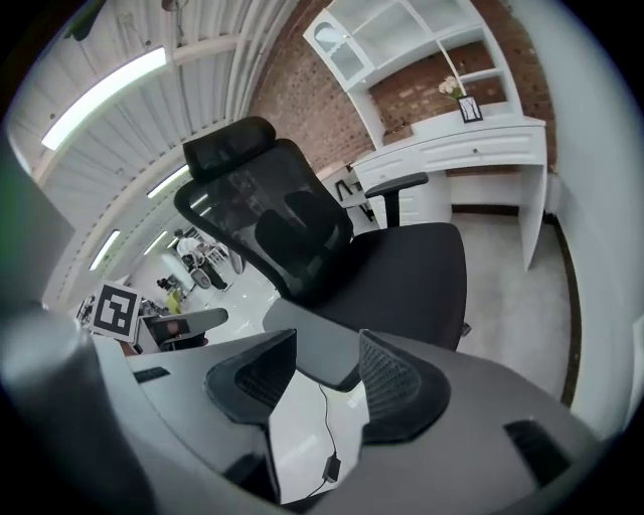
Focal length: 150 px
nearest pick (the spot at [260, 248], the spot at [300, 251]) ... The spot at [260, 248]
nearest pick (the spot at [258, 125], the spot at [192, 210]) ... The spot at [192, 210]
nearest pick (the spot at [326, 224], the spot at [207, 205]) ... The spot at [207, 205]
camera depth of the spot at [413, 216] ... 33.1 inches
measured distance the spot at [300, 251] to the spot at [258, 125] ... 19.9 inches
